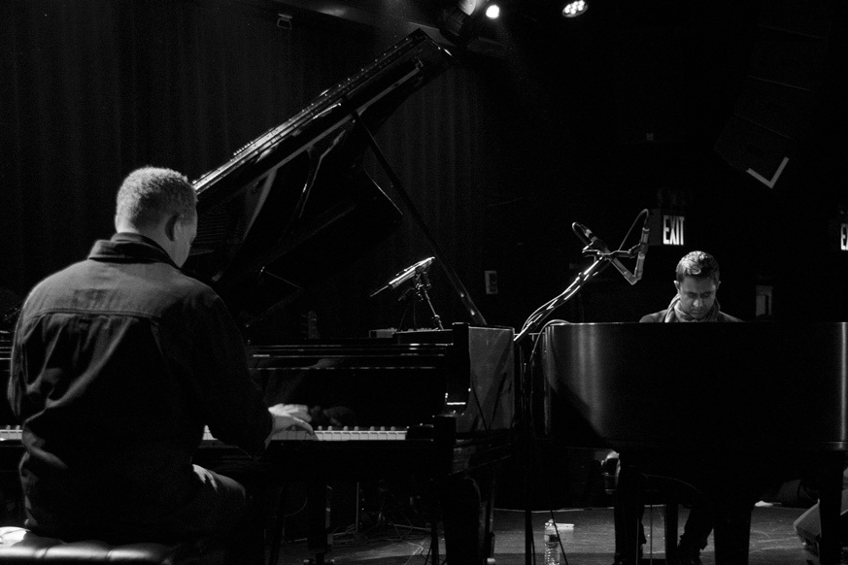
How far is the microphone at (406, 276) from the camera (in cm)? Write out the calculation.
Opposite edges: (369, 295), (433, 263)
Physical size across the line of sight ≈ 29.7 cm
Apparent size = √((433 − 369)² + (295 − 263)²) = 72 px
Focal length ≈ 1080 px
Distance = focal length × physical size ÷ apparent size = 1080 × 29.7 ÷ 72 = 445.5 cm
